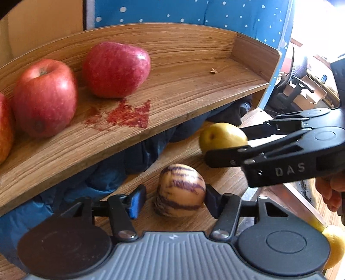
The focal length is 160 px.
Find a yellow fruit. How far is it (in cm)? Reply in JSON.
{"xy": [222, 138], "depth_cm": 16.5}
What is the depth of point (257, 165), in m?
0.097
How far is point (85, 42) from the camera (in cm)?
12.3
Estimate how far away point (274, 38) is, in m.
0.261
